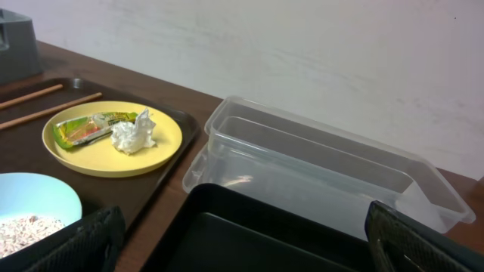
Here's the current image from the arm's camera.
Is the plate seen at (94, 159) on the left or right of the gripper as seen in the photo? Going by the photo, left.
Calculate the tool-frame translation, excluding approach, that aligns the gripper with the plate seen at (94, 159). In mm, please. In the tool frame, pointing the fingers straight at the plate seen at (94, 159) calls for a shift of 194 mm to the left and 93 mm down.
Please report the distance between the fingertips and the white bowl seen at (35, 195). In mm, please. The fingertips are 236 mm from the white bowl seen at (35, 195).
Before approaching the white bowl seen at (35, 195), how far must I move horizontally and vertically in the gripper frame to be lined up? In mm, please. To center the white bowl seen at (35, 195) on the tool axis, the gripper moves 194 mm to the left and 76 mm down.
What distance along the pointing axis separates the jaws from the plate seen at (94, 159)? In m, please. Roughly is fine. Approximately 0.21 m.
